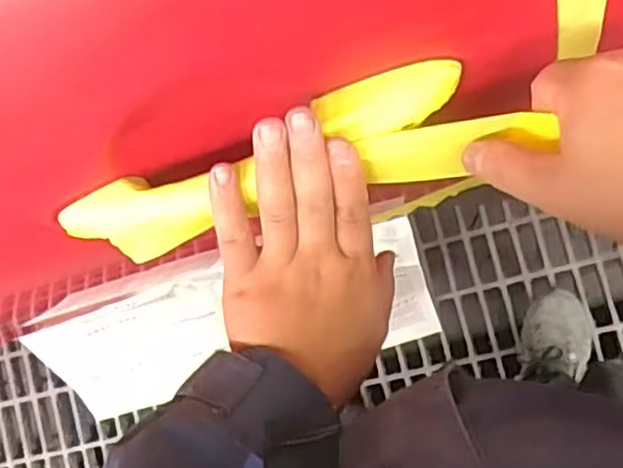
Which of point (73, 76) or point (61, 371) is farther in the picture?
point (61, 371)

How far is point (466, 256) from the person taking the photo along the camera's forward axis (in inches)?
46.79

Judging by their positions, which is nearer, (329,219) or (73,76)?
(329,219)

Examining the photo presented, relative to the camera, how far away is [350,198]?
0.35 m

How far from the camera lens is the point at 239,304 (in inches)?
14.59

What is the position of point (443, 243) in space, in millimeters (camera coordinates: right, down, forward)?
(235, 17, 1197)

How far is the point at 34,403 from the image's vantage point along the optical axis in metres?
1.34

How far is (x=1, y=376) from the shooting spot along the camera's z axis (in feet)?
4.45

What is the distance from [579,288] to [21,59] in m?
0.96

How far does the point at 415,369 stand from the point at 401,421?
0.92 metres

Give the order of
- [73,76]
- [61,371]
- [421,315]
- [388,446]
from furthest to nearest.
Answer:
[61,371]
[421,315]
[73,76]
[388,446]

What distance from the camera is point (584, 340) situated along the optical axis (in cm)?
111.1

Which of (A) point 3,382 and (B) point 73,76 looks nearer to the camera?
(B) point 73,76

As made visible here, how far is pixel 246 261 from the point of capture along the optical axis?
0.36m

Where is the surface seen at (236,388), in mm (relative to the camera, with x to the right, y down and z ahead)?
(-37, 77, 339)

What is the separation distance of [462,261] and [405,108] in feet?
2.87

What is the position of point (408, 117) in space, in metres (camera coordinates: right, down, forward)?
(0.051, -0.061, 0.352)

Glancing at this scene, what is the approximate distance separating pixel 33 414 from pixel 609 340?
3.557ft

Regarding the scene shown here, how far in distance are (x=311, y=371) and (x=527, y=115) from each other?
0.17 meters

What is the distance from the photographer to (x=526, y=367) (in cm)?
106.5

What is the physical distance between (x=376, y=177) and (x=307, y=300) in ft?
0.25

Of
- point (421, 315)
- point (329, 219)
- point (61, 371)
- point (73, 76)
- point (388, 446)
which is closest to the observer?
point (388, 446)

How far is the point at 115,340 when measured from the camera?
4.487 feet
